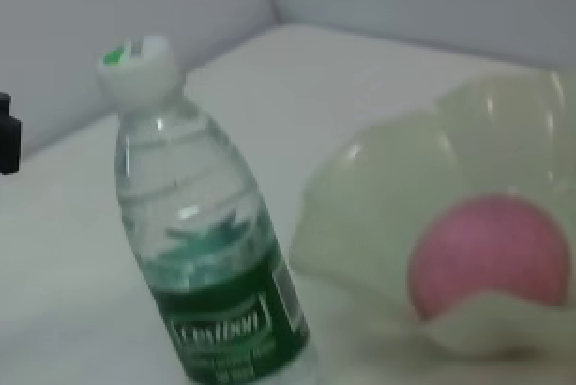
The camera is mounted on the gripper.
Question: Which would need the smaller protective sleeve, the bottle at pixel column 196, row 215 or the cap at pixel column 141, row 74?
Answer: The cap.

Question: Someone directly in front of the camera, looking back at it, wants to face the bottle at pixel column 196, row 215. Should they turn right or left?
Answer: Right.

